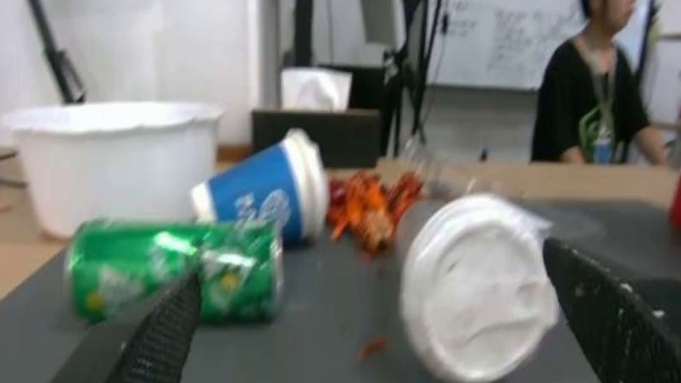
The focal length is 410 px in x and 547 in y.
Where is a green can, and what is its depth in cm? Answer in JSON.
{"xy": [119, 260], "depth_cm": 27.6}
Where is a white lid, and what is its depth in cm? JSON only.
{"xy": [477, 294], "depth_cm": 23.3}
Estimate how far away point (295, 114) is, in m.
0.696
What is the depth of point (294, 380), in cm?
25.4
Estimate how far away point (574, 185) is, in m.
0.699
